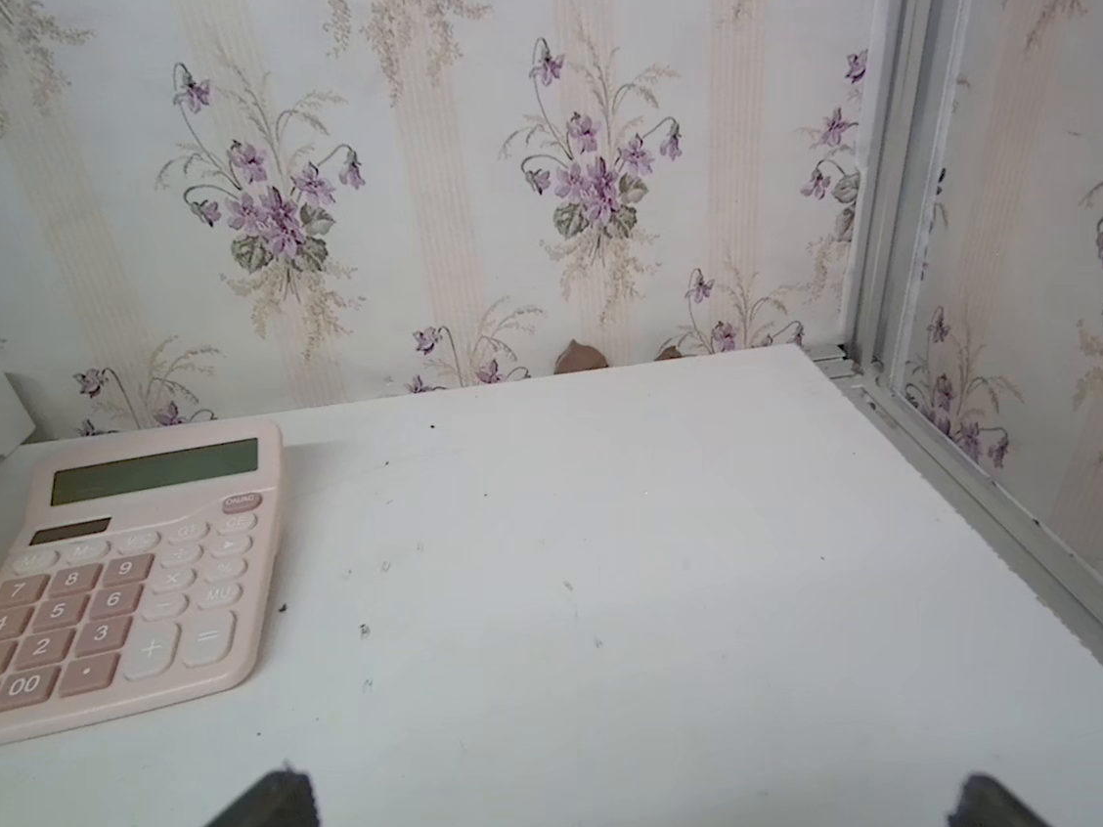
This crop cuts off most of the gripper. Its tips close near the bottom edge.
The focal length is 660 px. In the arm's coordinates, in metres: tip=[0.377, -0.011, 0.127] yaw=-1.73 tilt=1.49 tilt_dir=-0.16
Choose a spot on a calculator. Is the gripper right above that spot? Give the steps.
Calculator: at (127, 582)
Going straight down, the gripper lands: below the picture
Error right in the picture ≈ -0.227 m
Error up in the picture ≈ 0.164 m
Picture right, in the arm's axes = (cos(yaw), sin(yaw)) = (cos(-1.73), sin(-1.73)) = (-0.159, -0.987)
Picture up, in the arm's axes = (-sin(yaw), cos(yaw)) = (0.987, -0.159)
Move = error right × picture right + error up × picture up = -0.227 × (-0.159, -0.987) + 0.164 × (0.987, -0.159) = (0.198, 0.198) m
Goal = tip + move = (0.377, -0.011) + (0.198, 0.198) = (0.575, 0.187) m
Length of the move = √(0.198² + 0.198²) = 0.280 m
Lined up (within 0.02 m)? 0.280 ≥ 0.02, so no
